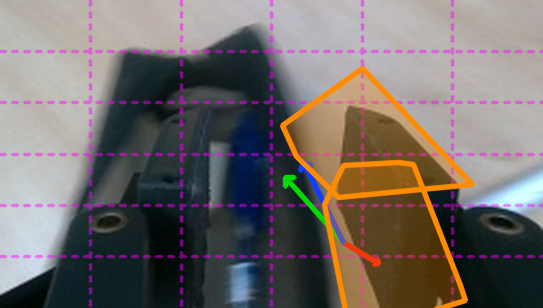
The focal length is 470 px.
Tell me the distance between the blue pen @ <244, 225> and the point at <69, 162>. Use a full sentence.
The 3D distance between the blue pen @ <244, 225> and the point at <69, 162> comes to 9.9 centimeters.
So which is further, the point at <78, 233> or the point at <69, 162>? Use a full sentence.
Between the point at <69, 162> and the point at <78, 233>, the one that lies farther from the camera is the point at <69, 162>.
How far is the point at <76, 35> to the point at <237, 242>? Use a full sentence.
In the real scene, the point at <76, 35> and the point at <237, 242> are separated by 15.9 centimeters, point to point.
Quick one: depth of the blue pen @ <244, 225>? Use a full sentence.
From the lens, the blue pen @ <244, 225> is about 21.6 centimeters away.
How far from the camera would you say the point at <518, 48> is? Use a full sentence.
The camera is separated from the point at <518, 48> by 24.4 centimeters.
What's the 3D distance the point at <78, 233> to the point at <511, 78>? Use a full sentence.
The direct distance between the point at <78, 233> and the point at <511, 78> works out to 23.1 centimeters.
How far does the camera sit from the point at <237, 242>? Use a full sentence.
Relative to the camera, the point at <237, 242> sits at a depth of 21.4 centimeters.
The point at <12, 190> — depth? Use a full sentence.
Judging by eye, the point at <12, 190> is 23.4 centimeters from the camera.
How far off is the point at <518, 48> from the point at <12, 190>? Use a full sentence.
Measured in 3D, the distance from the point at <12, 190> to the point at <518, 48> is 26.9 centimeters.
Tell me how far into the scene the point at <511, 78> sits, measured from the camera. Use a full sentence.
The image puts the point at <511, 78> at a depth of 23.9 centimeters.
